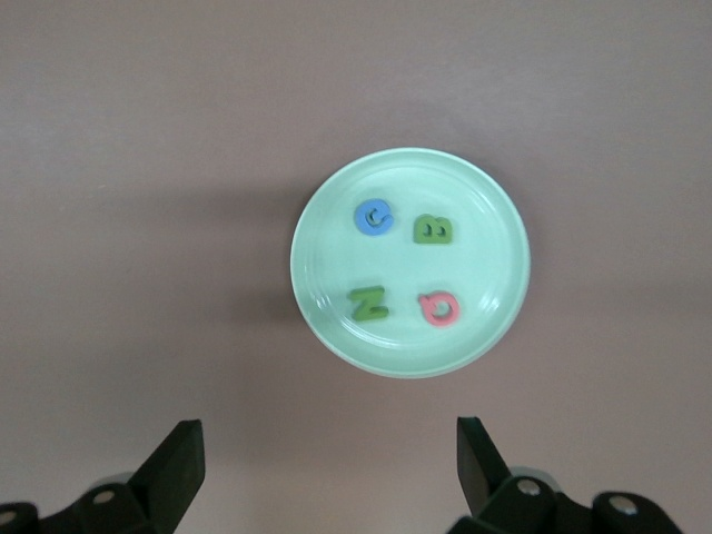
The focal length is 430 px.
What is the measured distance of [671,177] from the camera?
34.5cm

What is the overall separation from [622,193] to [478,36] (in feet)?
0.564

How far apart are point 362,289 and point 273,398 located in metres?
0.147

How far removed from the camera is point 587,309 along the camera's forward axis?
1.244 ft

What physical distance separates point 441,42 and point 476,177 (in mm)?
108

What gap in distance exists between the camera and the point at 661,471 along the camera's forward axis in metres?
0.416

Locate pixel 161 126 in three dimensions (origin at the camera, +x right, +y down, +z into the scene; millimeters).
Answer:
(-167, -121, 364)

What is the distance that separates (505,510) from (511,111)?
1.040 ft

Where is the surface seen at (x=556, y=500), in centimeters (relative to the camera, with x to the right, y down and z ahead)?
(4.6, 5.4, 10.0)

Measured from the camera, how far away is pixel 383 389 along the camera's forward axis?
0.416 meters

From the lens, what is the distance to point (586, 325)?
383 millimetres

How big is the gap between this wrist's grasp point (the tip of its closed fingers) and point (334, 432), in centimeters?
28.9

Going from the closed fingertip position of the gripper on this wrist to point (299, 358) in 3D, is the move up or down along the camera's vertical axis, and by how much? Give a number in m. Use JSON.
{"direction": "down", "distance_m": 0.027}

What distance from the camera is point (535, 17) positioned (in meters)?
0.322

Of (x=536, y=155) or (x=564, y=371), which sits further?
(x=564, y=371)

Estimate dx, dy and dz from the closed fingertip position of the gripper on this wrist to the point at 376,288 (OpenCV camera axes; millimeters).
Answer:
(27, -42, 220)

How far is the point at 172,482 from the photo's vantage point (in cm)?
12.3

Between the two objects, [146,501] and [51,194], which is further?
[51,194]

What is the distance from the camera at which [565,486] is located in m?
0.429

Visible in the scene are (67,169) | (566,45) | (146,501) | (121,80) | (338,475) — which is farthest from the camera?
(338,475)

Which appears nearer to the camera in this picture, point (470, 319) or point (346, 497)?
point (470, 319)

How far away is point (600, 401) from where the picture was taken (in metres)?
0.402

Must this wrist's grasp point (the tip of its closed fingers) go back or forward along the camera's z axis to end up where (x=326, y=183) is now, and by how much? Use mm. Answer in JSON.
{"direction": "forward", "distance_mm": 178}

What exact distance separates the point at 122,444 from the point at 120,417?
33mm

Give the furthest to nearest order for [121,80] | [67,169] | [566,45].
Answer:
[67,169]
[121,80]
[566,45]

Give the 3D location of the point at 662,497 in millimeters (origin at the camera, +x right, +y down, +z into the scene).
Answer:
(302, 227, 424)

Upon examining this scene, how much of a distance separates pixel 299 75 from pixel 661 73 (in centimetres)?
27.9
